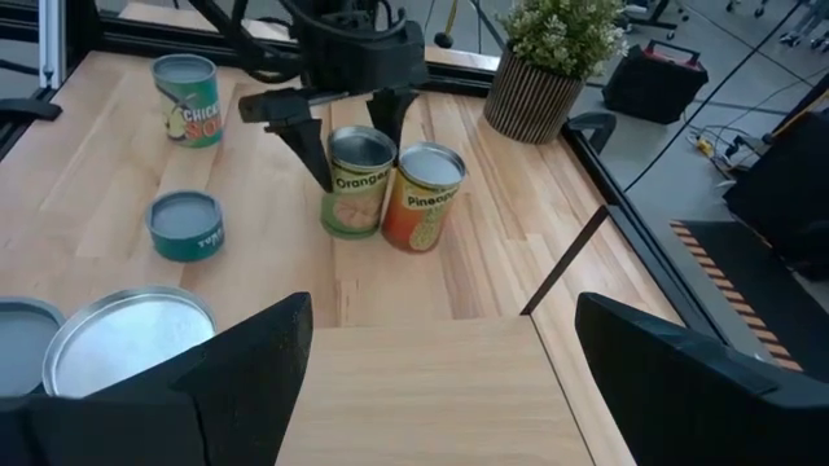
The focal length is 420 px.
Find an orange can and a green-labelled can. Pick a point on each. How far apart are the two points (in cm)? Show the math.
Orange can: pixel (421, 198), depth ≈ 40.9 cm
Green-labelled can: pixel (356, 183), depth ≈ 40.9 cm
Offset in the image plane ≈ 6.5 cm
Depth offset = 40.9 − 40.9 = 0.0 cm
Distance = √(offset in the image plane² + depth offset²) = √(6.5² + 0.0²) = 6.5 cm
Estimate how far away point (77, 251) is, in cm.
37.4
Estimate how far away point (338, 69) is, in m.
0.342
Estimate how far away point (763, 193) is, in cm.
217.4
